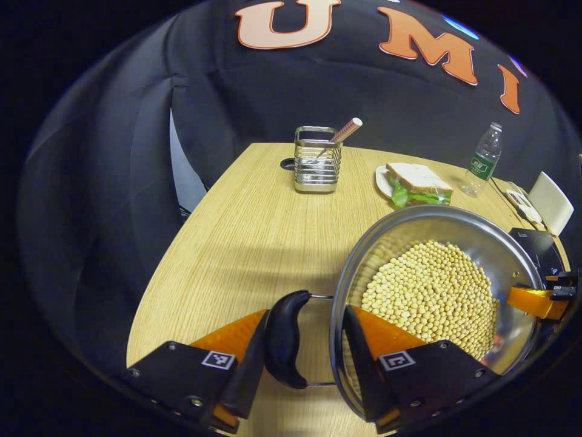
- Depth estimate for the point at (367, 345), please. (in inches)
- The depth is 3.0 inches.
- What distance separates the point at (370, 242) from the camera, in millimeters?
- About 145 millimeters from the camera.
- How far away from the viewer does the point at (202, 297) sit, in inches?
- It's about 6.3 inches away.
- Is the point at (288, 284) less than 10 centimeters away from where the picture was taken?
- No.
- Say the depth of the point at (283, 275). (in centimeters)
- Roughly 18.4 centimeters.
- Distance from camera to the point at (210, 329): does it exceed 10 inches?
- No.
